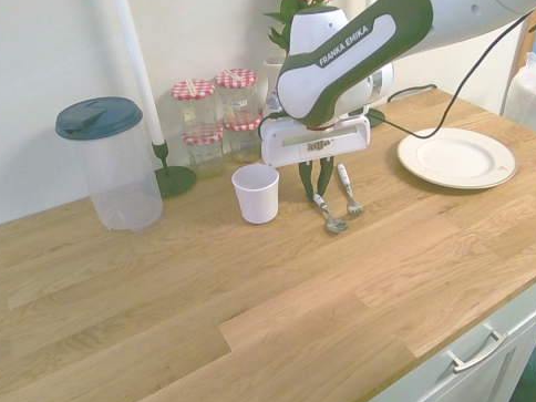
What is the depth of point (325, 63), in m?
0.520
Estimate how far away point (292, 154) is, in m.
0.758
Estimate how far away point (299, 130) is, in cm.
73.5
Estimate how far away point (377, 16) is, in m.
0.456
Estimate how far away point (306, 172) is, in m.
0.799
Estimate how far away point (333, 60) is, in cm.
51.1
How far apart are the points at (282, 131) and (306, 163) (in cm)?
8.7
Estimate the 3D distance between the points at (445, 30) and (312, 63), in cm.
16.5
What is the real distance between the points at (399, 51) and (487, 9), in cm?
9.2
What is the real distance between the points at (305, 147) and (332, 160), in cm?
7.0
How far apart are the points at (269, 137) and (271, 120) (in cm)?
2.9
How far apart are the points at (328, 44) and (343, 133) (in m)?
0.275
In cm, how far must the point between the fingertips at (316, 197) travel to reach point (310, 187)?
3.9
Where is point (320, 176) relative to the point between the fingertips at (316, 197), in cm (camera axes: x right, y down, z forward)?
0.9, -4.0, -2.5
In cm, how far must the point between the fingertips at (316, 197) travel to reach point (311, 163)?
8.9
